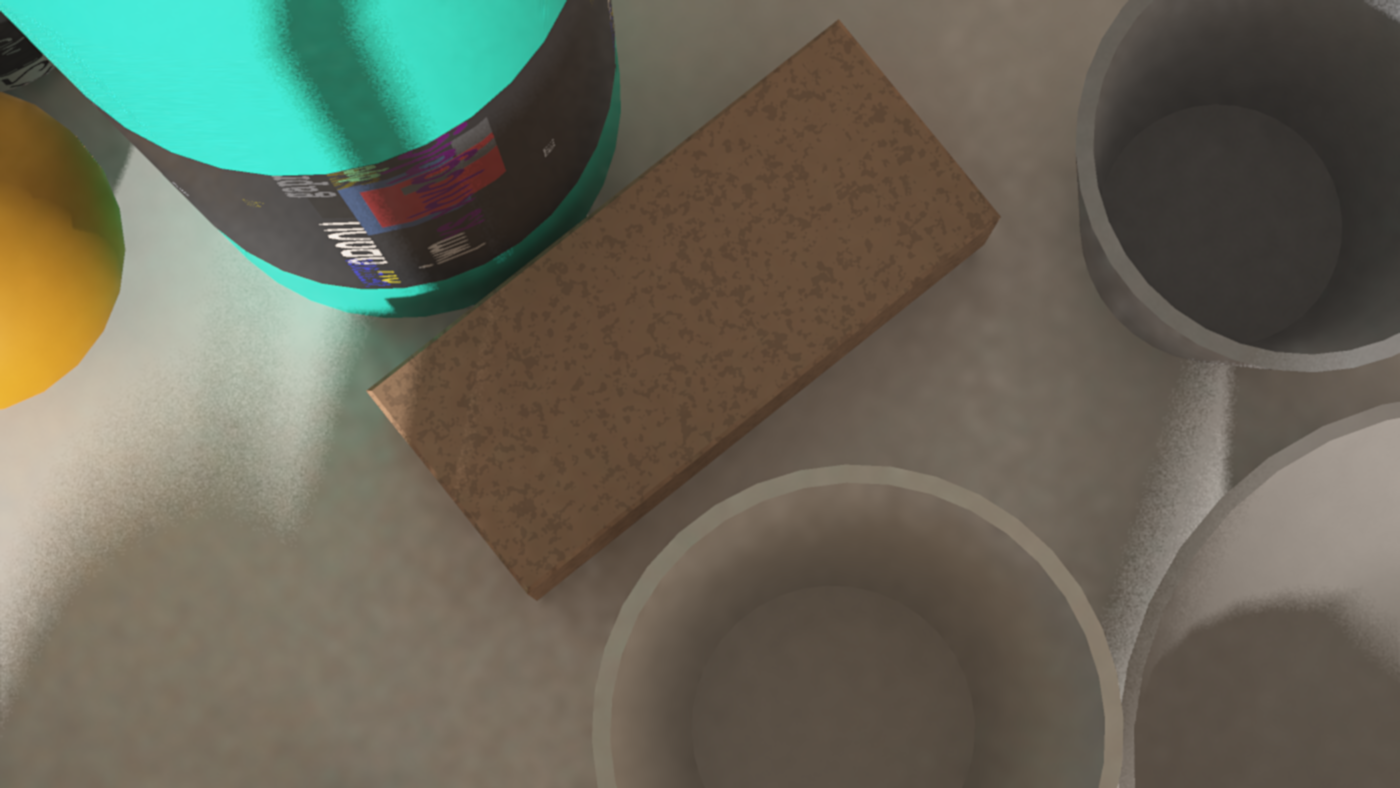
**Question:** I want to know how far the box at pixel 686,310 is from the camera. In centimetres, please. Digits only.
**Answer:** 54.9

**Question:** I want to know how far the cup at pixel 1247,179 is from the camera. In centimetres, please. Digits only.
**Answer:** 58.3

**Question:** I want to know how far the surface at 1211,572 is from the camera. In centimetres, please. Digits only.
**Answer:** 55.4

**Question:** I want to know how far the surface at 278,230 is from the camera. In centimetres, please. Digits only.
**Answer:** 48.4

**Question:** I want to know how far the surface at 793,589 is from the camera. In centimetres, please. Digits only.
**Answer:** 57.2

